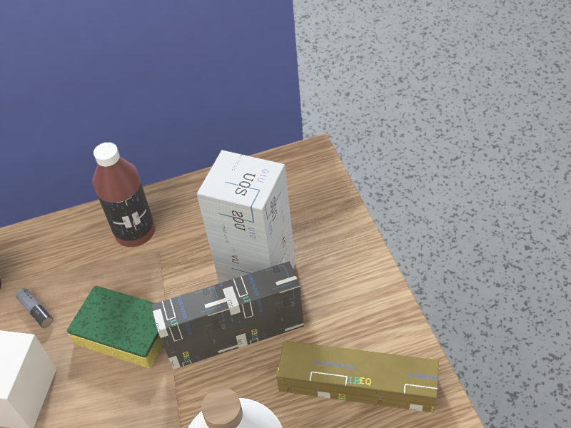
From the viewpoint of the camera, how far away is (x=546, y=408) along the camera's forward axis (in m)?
1.680

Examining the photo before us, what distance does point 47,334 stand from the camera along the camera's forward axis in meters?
0.990

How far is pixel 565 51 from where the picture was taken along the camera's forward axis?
2433 millimetres

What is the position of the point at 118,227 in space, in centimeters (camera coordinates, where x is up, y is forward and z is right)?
(-1.8, 104.1, -23.0)

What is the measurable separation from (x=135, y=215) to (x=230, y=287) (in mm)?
208

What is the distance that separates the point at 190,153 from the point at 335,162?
0.331 metres

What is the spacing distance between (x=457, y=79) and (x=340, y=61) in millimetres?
382

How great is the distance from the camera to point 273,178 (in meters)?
0.868

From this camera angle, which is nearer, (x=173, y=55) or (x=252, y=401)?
(x=252, y=401)

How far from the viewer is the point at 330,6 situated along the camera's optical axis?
2.675m

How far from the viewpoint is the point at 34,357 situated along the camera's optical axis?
895mm

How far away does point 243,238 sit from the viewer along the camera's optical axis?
89.9 centimetres

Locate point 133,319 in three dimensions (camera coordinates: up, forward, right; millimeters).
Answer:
(-134, 955, -193)

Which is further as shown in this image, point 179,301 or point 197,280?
point 197,280

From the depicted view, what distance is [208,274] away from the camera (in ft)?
3.397

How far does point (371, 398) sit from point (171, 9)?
2.104 ft

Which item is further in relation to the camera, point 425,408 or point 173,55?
point 173,55
